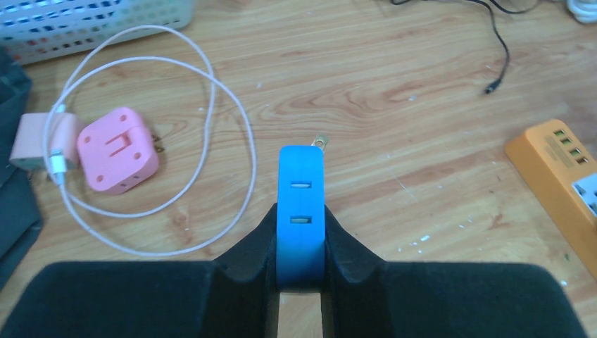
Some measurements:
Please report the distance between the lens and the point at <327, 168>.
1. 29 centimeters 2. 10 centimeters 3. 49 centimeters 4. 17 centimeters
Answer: 1.
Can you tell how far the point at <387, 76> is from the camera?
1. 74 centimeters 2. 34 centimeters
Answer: 2.
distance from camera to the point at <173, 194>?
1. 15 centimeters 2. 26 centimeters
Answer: 2.
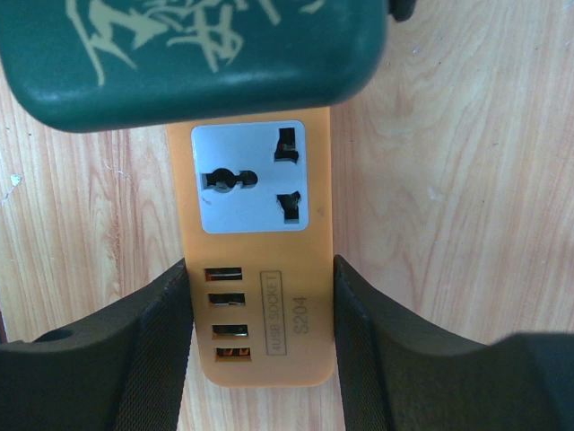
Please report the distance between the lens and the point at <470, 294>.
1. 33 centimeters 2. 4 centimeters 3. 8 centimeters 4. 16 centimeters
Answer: 4.
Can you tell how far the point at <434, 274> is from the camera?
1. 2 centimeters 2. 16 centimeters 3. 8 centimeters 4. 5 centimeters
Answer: 2.
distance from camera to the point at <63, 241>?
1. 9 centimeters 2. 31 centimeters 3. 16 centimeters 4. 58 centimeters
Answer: 3.
